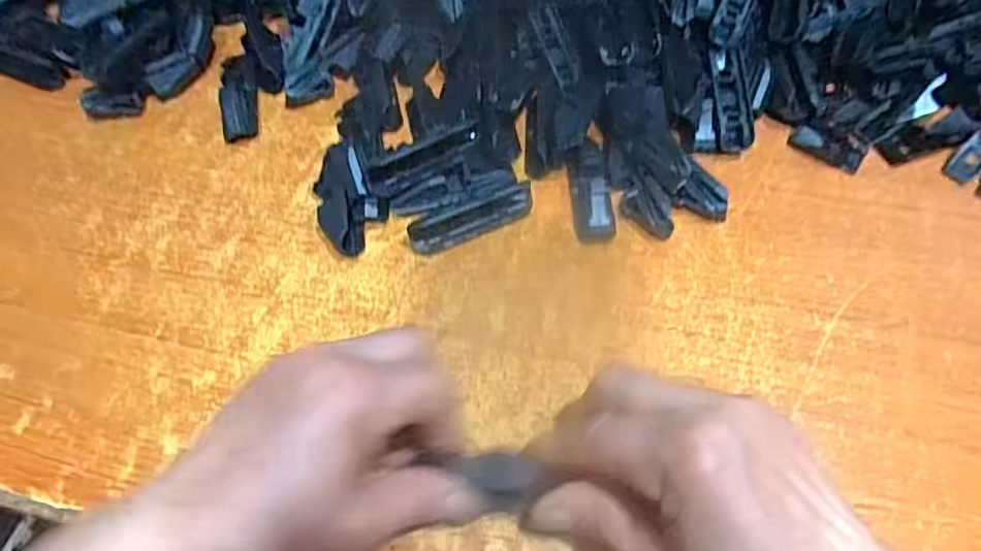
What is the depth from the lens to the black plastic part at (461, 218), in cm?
36.0
